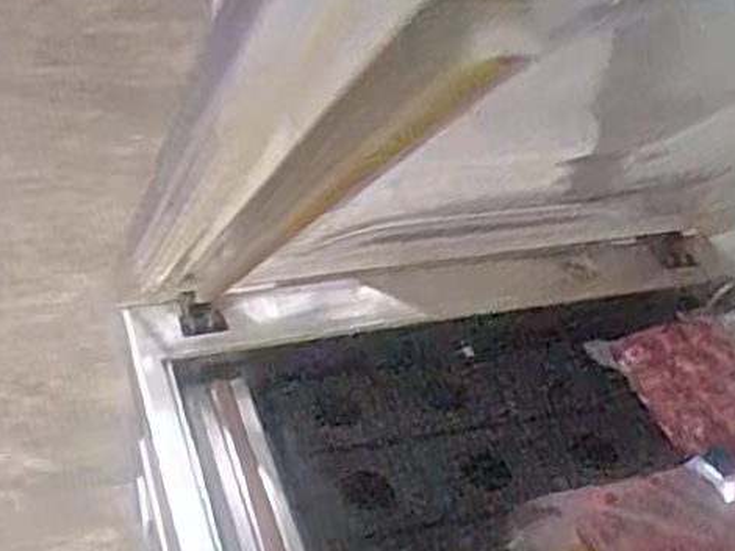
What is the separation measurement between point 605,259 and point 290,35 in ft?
2.190

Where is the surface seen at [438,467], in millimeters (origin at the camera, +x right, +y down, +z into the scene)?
(54, 147, 729)

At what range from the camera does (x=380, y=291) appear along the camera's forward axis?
82.6cm

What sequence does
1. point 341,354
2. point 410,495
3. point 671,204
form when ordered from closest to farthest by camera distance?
point 410,495
point 341,354
point 671,204

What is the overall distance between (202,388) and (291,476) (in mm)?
101

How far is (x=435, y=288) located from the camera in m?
0.854

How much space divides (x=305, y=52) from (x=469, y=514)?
0.483 meters

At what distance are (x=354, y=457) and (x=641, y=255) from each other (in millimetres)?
358

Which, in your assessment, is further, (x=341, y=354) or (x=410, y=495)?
(x=341, y=354)

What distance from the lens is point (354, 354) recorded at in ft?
2.580

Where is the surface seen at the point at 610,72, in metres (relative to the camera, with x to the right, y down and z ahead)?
(0.189, -0.157, 0.743)

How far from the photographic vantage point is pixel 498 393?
2.566 ft

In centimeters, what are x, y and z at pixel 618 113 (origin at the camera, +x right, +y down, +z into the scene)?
(20.5, -13.2, 78.2)

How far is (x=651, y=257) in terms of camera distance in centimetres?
91.1

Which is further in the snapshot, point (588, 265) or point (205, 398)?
point (588, 265)

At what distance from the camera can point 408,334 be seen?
2.650ft

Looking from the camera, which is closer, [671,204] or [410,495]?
[410,495]

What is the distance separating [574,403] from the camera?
0.781m

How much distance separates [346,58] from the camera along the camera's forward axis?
298mm

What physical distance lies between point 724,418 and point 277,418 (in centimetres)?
35.7

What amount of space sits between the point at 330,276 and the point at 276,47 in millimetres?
522

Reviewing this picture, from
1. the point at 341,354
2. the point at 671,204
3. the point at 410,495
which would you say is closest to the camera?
the point at 410,495

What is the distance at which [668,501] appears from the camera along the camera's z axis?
0.628 metres
